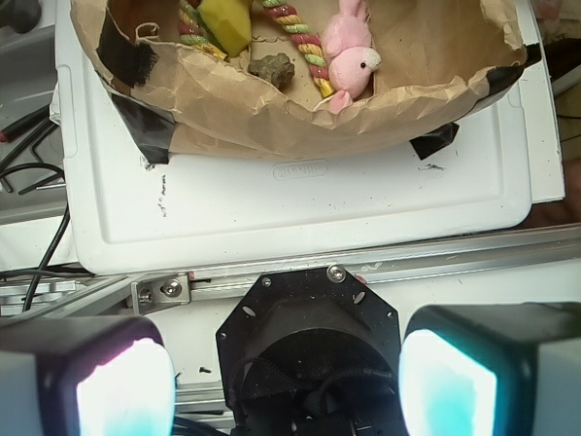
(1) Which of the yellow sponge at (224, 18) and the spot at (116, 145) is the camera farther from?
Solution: spot at (116, 145)
